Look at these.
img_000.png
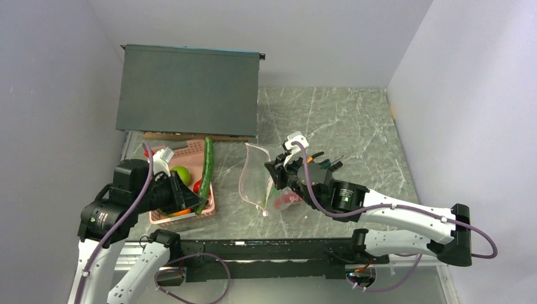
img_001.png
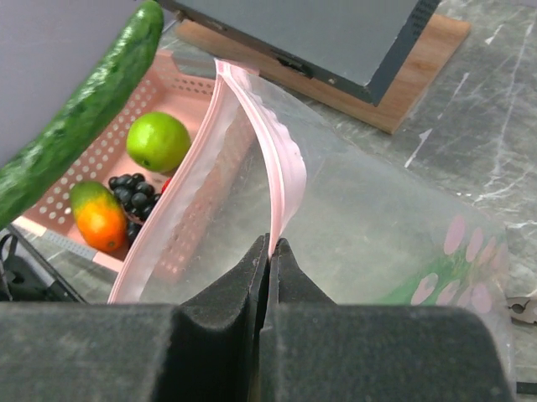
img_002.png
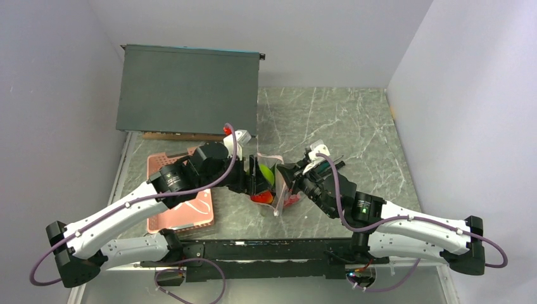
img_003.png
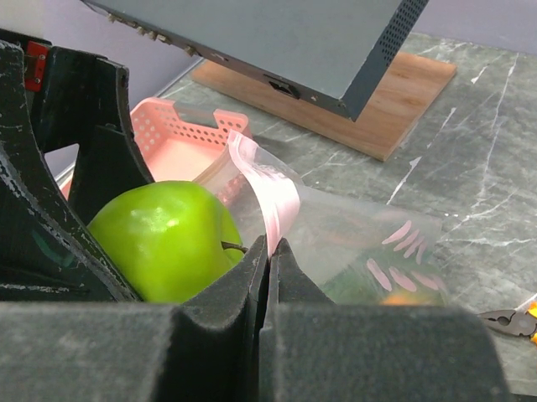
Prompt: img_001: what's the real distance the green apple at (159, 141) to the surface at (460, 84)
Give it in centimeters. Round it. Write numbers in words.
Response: forty-one centimetres

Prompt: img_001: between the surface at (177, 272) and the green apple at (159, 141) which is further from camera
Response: the green apple at (159, 141)

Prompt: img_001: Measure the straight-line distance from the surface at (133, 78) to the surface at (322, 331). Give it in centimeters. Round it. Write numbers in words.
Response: twenty-five centimetres

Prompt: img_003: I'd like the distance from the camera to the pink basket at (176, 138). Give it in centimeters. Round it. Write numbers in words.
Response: sixty-three centimetres

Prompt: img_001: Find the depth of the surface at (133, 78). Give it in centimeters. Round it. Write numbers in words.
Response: twenty-four centimetres

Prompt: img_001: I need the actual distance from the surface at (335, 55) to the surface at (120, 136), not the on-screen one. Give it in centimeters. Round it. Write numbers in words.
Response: forty centimetres

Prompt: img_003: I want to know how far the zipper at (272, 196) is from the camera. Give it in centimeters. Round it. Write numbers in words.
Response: fourteen centimetres

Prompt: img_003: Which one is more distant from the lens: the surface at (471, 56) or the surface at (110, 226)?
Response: the surface at (471, 56)

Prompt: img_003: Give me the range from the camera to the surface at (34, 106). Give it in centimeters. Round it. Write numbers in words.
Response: sixteen centimetres

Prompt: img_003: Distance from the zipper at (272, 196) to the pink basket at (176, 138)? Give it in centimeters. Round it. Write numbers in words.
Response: fifty-three centimetres

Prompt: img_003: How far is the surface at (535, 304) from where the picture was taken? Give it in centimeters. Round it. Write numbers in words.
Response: thirty-four centimetres

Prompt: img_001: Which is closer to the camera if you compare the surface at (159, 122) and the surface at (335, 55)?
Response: the surface at (335, 55)

